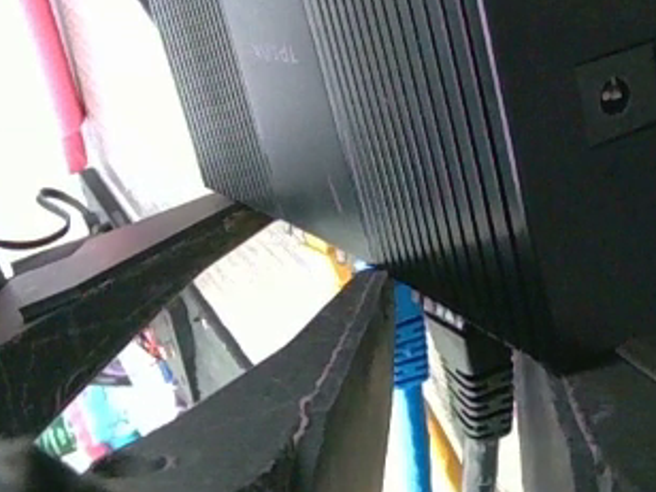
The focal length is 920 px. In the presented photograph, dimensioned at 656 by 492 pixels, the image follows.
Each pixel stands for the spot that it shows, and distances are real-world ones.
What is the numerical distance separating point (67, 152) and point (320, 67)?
0.50 meters

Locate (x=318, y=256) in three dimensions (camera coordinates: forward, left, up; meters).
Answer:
(0.263, 0.002, -0.003)

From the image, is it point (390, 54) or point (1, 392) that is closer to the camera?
point (390, 54)

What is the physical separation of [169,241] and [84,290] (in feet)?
0.07

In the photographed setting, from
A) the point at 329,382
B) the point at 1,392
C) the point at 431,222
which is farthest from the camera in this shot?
the point at 1,392

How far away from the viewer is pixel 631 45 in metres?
0.09

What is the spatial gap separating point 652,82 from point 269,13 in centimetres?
6.9

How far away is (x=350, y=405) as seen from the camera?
0.317 feet

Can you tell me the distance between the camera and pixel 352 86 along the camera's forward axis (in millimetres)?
123

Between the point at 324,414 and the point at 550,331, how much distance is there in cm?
2.8

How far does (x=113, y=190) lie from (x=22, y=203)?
29.3 centimetres

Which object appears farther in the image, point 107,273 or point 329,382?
point 107,273

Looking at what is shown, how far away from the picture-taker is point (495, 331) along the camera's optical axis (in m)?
0.11

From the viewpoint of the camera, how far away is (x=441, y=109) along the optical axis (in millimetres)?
103

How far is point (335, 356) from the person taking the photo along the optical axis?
104mm

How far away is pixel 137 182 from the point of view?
0.50m

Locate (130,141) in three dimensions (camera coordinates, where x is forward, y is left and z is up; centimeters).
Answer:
(47.6, 9.6, 5.3)

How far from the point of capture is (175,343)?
51.0cm

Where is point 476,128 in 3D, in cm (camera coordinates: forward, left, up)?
(9.8, -1.6, 1.3)

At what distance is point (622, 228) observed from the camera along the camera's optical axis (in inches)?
3.87

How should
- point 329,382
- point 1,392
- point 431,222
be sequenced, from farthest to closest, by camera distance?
1. point 1,392
2. point 431,222
3. point 329,382
